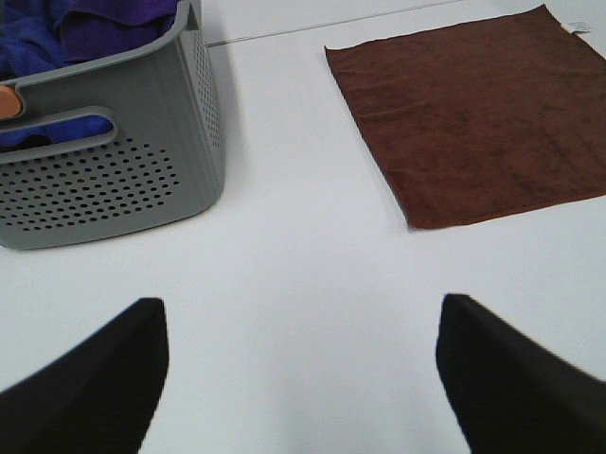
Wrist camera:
| viewer distance to pixel [380, 380] | 36.0 centimeters |
| Euclidean distance pixel [380, 380] to pixel [515, 290] | 14.3 centimeters |
| pixel [85, 278] / pixel [593, 30] distance | 71.0 centimeters |
